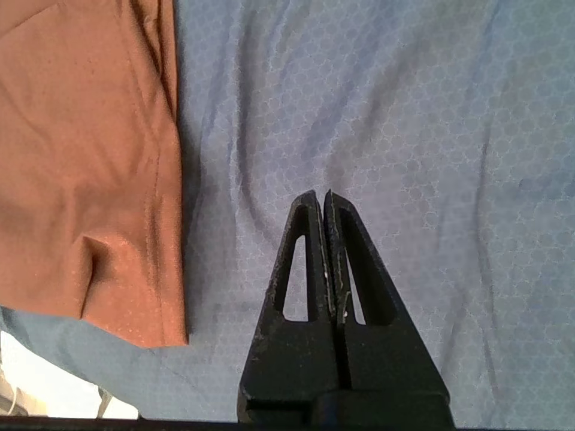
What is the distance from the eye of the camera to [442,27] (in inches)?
7.30

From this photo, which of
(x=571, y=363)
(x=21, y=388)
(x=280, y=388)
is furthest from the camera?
(x=21, y=388)

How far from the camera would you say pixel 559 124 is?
17.6cm

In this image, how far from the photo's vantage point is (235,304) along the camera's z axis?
25.7 centimetres

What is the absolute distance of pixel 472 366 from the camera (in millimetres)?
202

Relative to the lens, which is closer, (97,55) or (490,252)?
(490,252)

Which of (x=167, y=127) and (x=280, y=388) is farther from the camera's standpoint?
(x=167, y=127)

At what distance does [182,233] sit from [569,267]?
22.0 cm

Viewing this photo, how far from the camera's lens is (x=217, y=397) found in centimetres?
27.7

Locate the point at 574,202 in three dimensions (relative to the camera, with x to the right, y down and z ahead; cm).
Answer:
(13.2, -0.6, 17.7)

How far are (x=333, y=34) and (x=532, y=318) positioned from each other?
17.6cm

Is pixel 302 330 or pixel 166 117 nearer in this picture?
pixel 302 330

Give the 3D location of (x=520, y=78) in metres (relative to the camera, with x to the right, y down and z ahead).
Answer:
(0.109, -0.064, 0.179)

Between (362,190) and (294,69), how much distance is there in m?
0.077

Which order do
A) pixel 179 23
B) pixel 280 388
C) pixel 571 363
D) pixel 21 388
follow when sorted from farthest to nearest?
pixel 21 388, pixel 179 23, pixel 571 363, pixel 280 388

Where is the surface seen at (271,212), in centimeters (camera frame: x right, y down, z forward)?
(-1.0, -0.2, 23.9)

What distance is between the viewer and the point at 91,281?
0.947 feet

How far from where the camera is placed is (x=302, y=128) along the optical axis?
0.222m

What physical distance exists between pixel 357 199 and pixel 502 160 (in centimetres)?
7.3

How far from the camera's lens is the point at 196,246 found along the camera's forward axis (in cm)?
26.1

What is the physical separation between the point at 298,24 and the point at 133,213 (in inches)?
6.41

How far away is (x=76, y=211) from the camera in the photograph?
0.960ft

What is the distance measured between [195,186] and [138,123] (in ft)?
0.198
